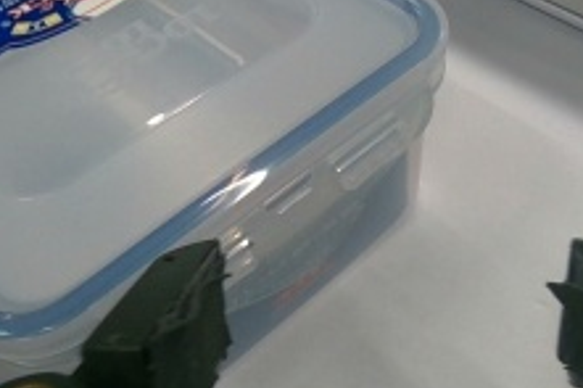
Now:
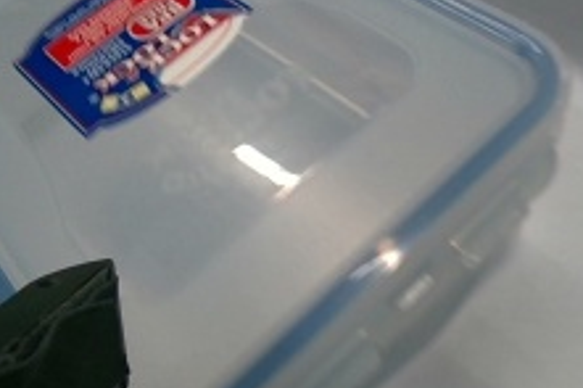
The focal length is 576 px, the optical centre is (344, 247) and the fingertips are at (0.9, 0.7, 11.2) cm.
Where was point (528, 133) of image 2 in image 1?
[408, 70]
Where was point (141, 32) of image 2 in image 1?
out of view
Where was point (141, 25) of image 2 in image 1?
out of view
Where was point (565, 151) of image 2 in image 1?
[447, 108]
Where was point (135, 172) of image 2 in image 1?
[35, 89]
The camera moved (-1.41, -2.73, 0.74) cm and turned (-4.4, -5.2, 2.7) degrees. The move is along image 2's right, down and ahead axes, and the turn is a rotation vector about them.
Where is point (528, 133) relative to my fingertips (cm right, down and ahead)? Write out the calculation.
Match in image 1: (408, 70)
Lens distortion: small
Corrected for the turn = (408, 70) rotated by (4.4, 5.2, -2.7) degrees = (454, 13)
Parallax in y = 13 - 133 = -120 px
Pixels from centre = 13 - 247 = -234 px
Depth = (focal length * move down - pixels from centre * move ahead) / parallax = (576 * (-2.73) - (-234) * 0.74) / (-120) = (-1572.48 - (-173.16)) / (-120) = -1399.32 / (-120) = 11.7 cm
Right of the camera = (x - centre x) * depth / focal length = (528 - 344) * 11.7 / 576 = 3.7 cm
Down from the camera = (y - centre y) * depth / focal length = (133 - 247) * 11.7 / 576 = -2.3 cm
From the fingertips = (right, down, depth) - fingertips = (3.7, -2.3, 11.7) - (0.9, 0.7, 11.2) = (2.8, -3.0, 0.5) cm
If I closed now, would that point be between the fingertips? no
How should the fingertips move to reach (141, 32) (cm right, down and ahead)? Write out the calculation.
Match in image 1: out of view, so can't triangulate
Estimated depth ≈ 14.7 cm
Right of the camera = (x - centre x) * depth / focal length = (141 - 344) * 14.7 / 576 = -5.2 cm
Down from the camera = (y - centre y) * depth / focal length = (32 - 247) * 14.7 / 576 = -5.5 cm
From the fingertips = (right, down, depth) - fingertips = (-5.2, -5.5, 14.7) - (0.9, 0.7, 11.2) = (-6.1, -6.2, 3.5) cm
If I closed now, would that point be between the fingertips? no
